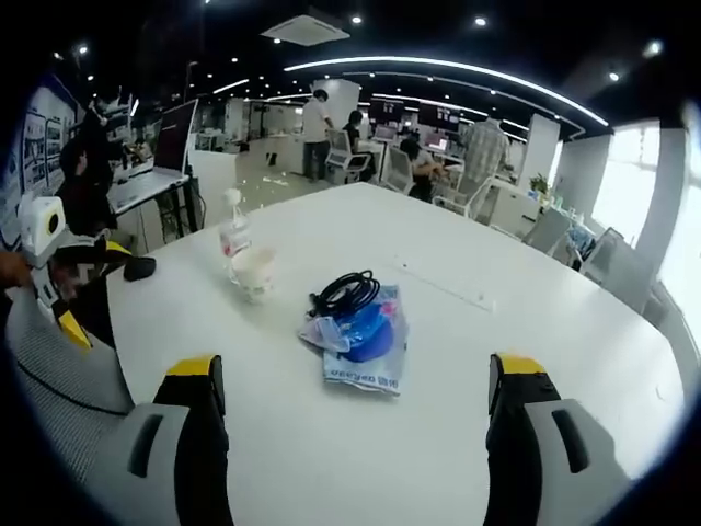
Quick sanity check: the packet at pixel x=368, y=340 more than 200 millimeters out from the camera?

Yes

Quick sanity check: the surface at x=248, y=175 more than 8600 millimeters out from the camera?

No

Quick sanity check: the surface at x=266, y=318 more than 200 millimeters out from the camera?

Yes

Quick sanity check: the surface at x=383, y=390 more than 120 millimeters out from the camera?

Yes

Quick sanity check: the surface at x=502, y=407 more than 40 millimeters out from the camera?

Yes

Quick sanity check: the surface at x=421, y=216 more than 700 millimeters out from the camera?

Yes

